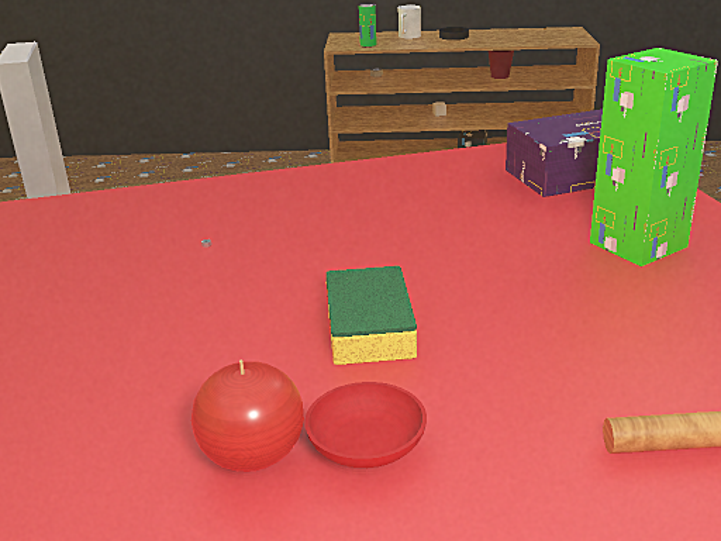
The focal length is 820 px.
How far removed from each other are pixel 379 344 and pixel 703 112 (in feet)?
1.289

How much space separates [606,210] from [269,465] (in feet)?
1.515

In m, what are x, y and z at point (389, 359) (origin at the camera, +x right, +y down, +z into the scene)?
(0.025, 0.075, 0.688)

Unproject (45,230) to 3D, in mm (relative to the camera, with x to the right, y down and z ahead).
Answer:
(-363, -46, 957)

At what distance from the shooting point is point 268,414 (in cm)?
54.3

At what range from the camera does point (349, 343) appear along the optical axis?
0.677 m

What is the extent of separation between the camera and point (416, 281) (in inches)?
31.99

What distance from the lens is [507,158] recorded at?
105.4 centimetres

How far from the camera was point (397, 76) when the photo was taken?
281.0 cm

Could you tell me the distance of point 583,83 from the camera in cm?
265.0

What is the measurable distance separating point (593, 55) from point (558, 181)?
181.0cm

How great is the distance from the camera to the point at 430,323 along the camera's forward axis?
741mm

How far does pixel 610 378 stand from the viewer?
25.78 inches

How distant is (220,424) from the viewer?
1.773 ft

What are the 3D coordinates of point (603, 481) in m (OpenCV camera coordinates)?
(0.166, 0.143, 0.552)

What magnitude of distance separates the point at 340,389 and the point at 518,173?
1.683ft
